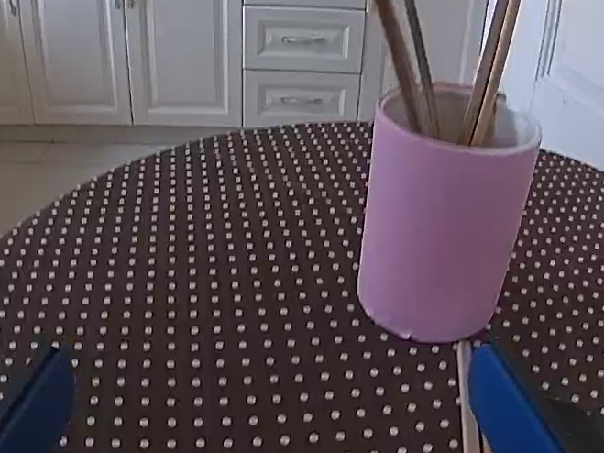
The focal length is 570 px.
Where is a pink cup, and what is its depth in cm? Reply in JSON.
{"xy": [443, 207], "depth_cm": 23.4}
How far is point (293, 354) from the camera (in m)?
0.267
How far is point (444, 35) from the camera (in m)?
1.750
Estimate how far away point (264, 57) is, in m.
1.831
